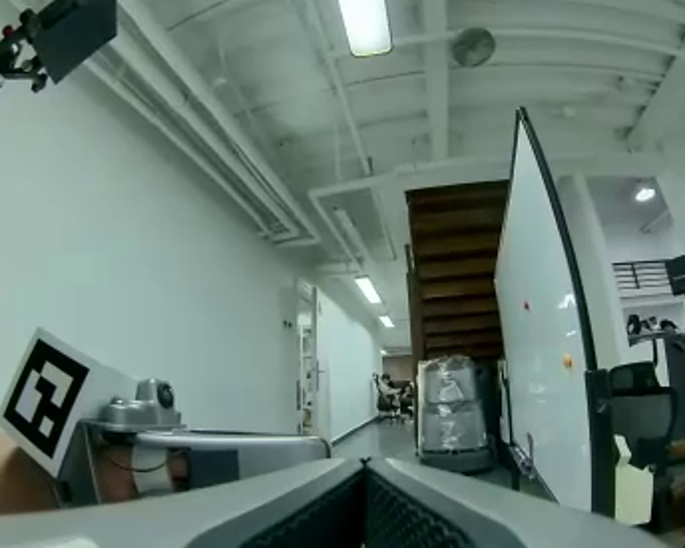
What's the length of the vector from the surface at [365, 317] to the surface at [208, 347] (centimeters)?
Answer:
That's roughly 306 centimeters.
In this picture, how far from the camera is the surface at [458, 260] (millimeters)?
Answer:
2864 millimeters.
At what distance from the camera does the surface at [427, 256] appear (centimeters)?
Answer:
Around 286 centimeters.
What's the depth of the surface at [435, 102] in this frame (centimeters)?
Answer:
The surface at [435, 102] sits about 164 centimeters away.
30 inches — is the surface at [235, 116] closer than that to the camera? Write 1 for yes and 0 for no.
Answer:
0
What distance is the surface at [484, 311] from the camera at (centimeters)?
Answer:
About 313 centimeters.
